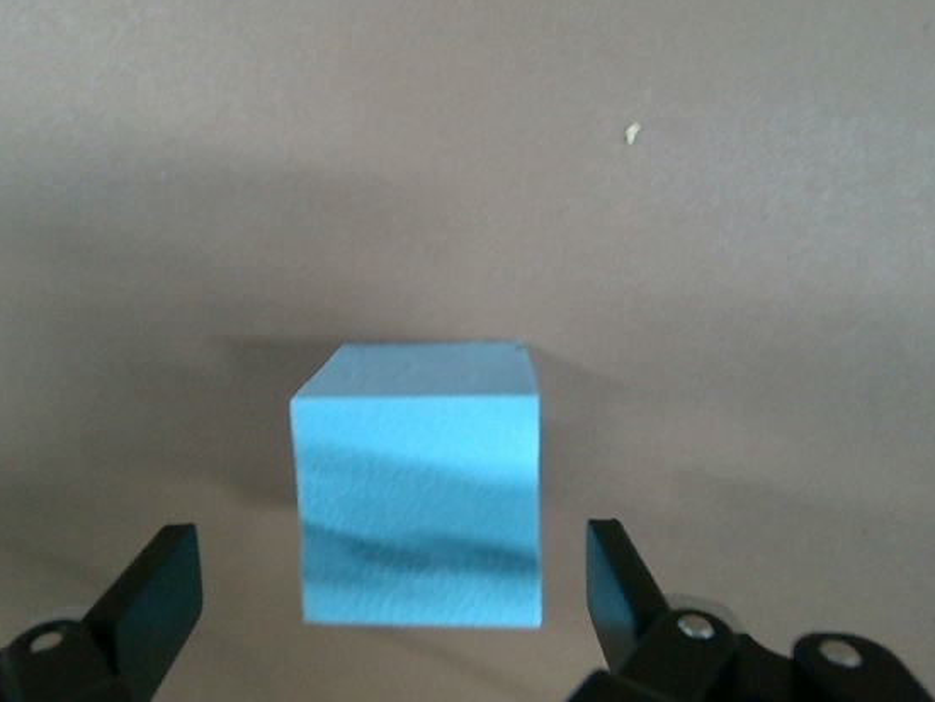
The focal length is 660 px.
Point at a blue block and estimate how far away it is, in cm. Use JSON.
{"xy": [417, 437], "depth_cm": 15.1}
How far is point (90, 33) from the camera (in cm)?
20.1
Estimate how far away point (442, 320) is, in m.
0.208
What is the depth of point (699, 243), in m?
0.201
